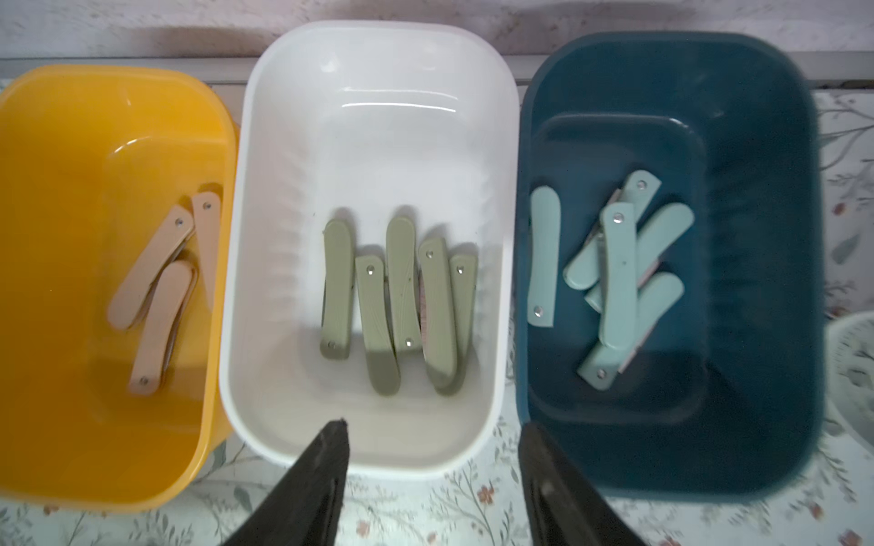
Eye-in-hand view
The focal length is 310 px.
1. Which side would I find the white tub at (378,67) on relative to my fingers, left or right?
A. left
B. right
A. left
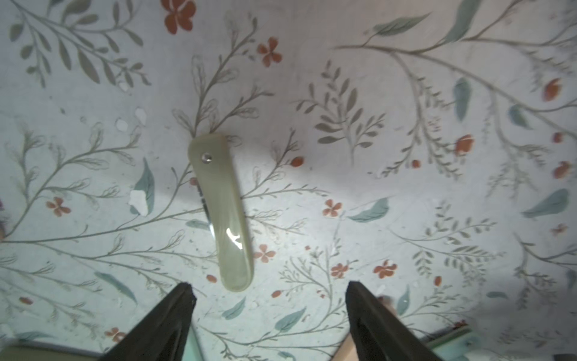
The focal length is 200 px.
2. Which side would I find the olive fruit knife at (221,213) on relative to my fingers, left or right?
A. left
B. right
A. left
